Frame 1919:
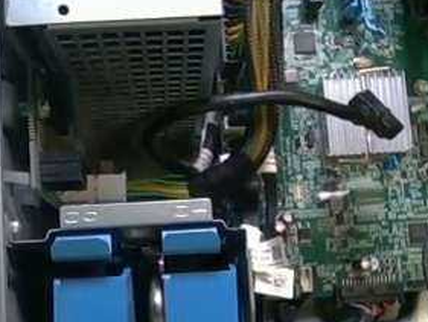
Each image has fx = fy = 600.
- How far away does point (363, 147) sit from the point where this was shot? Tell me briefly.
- Close to 324 millimetres.
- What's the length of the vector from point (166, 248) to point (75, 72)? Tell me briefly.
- About 76 millimetres apart.
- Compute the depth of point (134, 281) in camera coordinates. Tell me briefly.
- Approximately 180 millimetres.
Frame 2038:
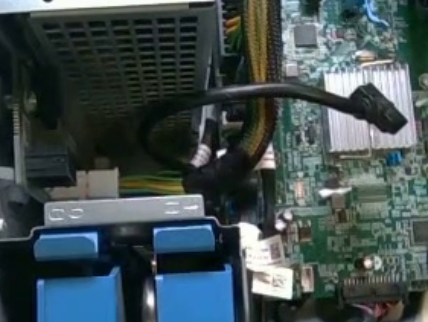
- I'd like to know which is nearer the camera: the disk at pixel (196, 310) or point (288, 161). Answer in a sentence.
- The disk at pixel (196, 310) is in front.
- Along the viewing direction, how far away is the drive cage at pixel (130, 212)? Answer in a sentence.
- I'd say 167 millimetres.
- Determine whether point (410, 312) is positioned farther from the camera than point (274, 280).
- Yes
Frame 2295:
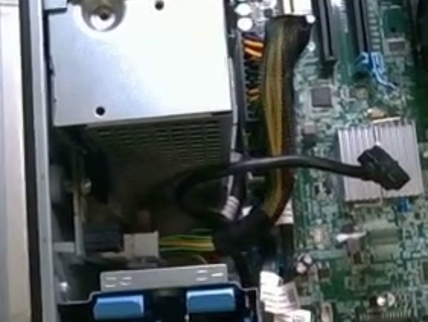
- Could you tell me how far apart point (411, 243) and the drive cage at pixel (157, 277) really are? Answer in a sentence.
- That's roughly 193 millimetres.
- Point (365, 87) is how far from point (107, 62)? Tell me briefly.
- Estimated: 200 millimetres.
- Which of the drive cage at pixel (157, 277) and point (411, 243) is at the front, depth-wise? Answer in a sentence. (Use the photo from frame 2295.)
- The closer one is the drive cage at pixel (157, 277).
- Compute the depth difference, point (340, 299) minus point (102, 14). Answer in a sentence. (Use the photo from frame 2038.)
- My estimate is 127 millimetres.
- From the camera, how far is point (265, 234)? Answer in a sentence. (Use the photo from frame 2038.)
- The depth is 254 millimetres.
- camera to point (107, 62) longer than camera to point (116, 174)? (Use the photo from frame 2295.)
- No
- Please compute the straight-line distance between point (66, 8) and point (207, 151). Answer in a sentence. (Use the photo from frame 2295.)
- I'd say 82 millimetres.
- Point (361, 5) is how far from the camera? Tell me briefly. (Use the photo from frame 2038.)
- 325 millimetres from the camera.
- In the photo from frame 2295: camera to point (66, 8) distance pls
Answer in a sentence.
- It's roughly 221 millimetres from the lens.
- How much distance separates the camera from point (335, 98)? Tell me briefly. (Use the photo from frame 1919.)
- Approximately 330 millimetres.
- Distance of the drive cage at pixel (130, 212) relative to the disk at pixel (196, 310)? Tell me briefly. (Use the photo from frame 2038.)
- Best guess: 33 millimetres.
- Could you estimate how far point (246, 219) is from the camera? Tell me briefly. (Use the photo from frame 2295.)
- Roughly 283 millimetres.
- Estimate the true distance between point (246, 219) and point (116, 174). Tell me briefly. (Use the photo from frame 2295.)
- Close to 65 millimetres.
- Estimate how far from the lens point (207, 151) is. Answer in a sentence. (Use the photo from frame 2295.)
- That's 260 millimetres.
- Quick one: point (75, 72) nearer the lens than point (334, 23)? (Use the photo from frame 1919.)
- Yes
